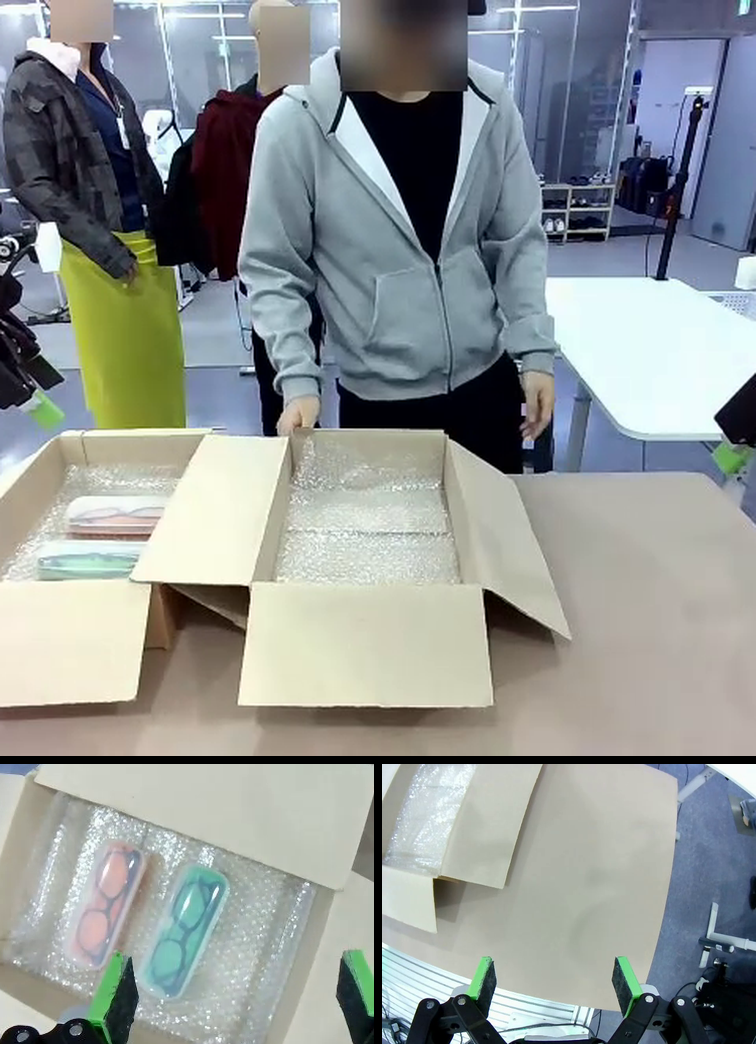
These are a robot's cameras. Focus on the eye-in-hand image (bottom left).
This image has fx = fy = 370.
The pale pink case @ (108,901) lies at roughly 43.8 centimetres from the camera.
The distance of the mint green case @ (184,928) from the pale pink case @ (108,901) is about 11.1 centimetres.
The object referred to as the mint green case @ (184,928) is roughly 16.1 centimetres long.
